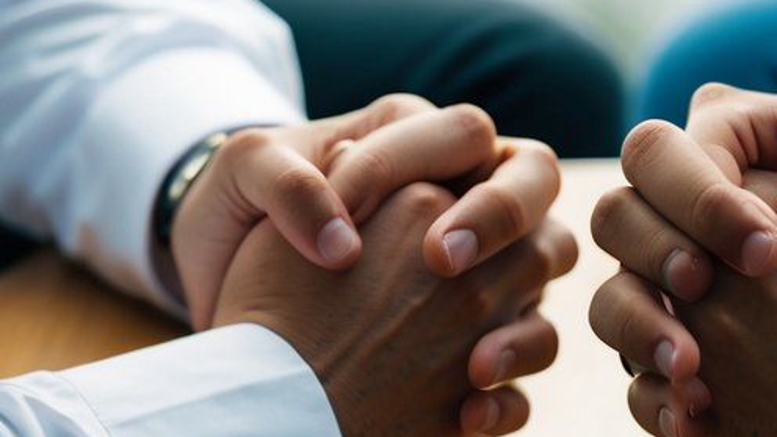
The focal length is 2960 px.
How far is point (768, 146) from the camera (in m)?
0.949
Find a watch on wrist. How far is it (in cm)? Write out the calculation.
Pixel: (184, 182)
Edges: (154, 234), (216, 130)
Apparent size = √((216 - 154)² + (234 - 130)²) = 121 px
Real size ≈ 4.2 cm
Distance = focal length · real size / apparent size = 2960 · 4.2 / 121 = 102.7 cm
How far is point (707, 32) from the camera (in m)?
1.309
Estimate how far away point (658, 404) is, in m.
0.892
